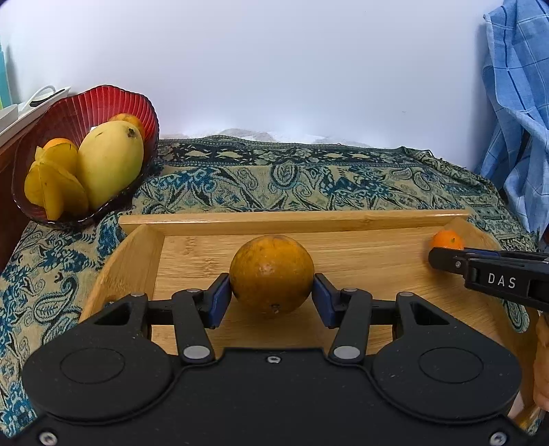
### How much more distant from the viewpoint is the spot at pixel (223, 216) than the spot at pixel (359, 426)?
181 millimetres

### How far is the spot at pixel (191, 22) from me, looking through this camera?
325 millimetres

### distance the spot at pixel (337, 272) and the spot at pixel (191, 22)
437 millimetres

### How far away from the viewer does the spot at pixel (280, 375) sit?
53 millimetres

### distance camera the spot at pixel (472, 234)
220 millimetres

